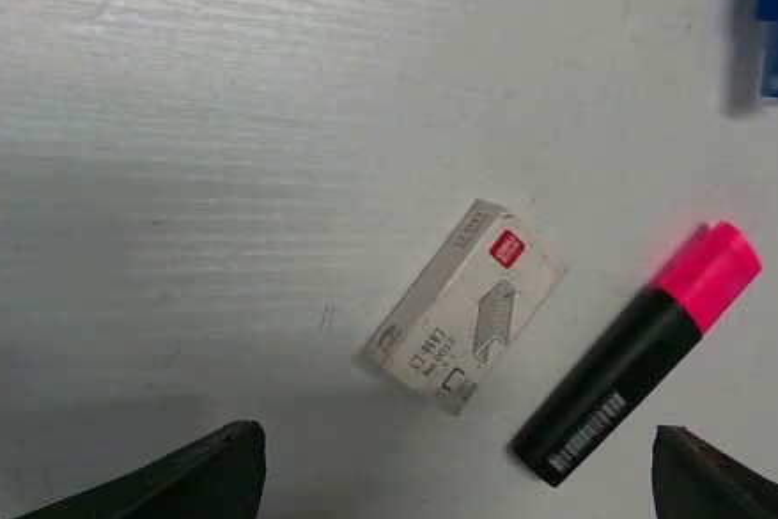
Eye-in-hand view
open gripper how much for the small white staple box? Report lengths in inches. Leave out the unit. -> 1.2
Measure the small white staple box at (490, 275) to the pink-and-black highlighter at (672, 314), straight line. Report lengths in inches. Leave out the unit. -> 2.8
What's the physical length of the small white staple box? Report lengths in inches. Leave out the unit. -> 2.1
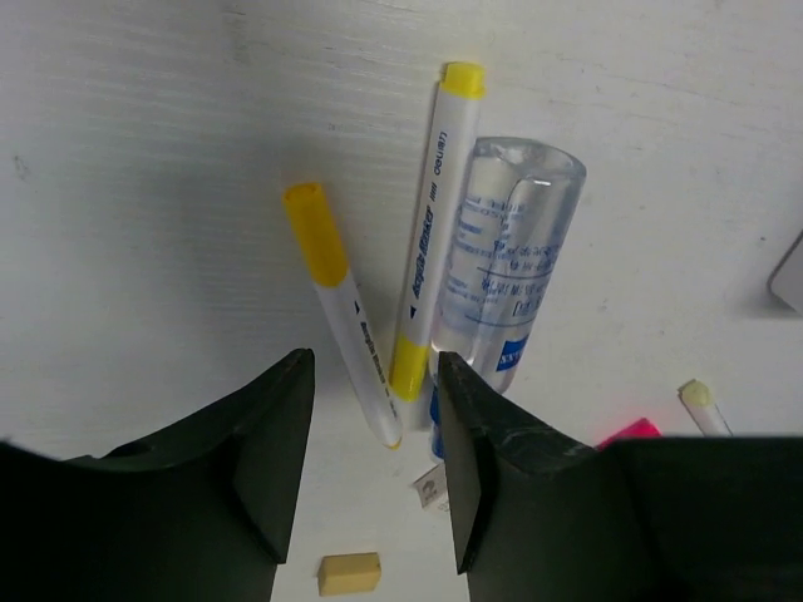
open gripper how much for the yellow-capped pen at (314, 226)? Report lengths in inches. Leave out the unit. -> 0.5
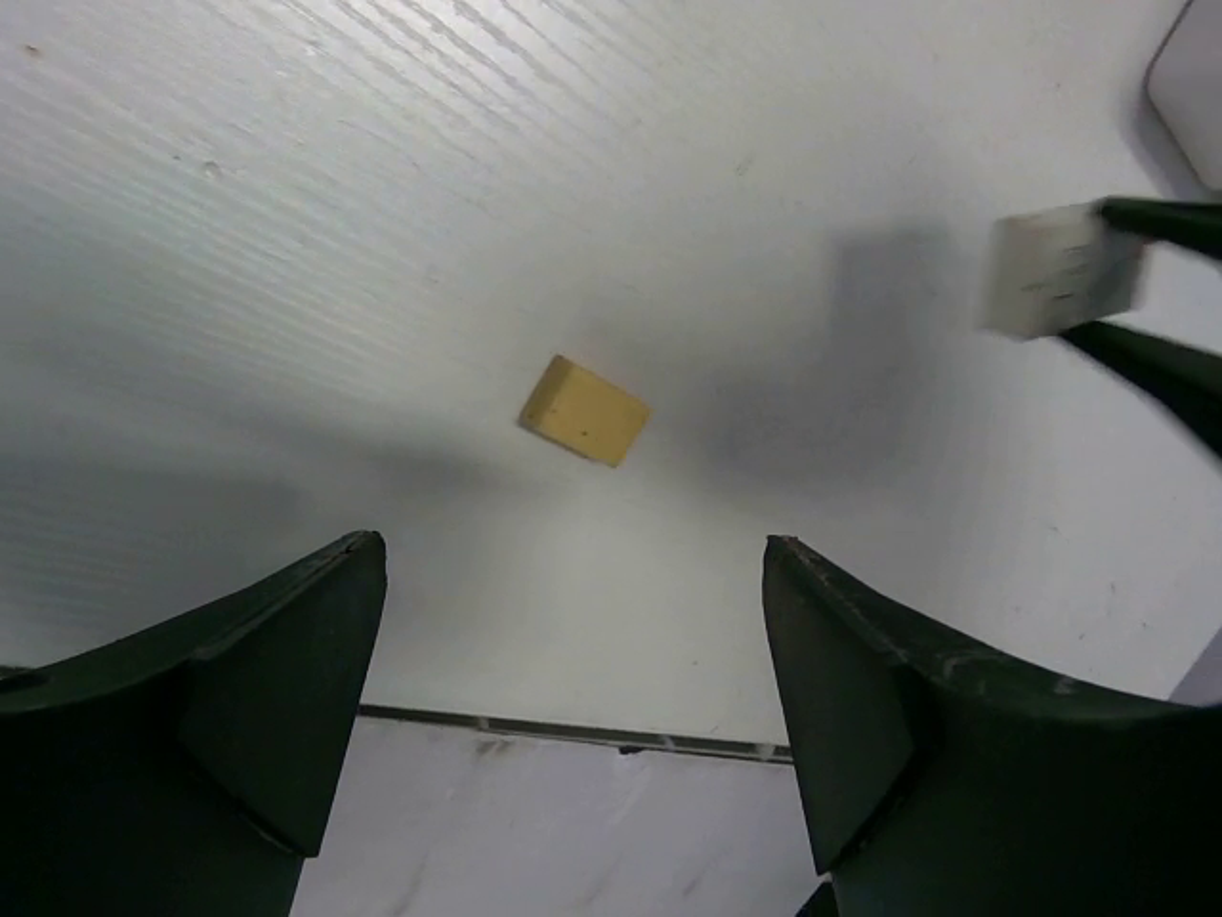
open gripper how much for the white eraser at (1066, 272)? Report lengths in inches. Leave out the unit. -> 1.3
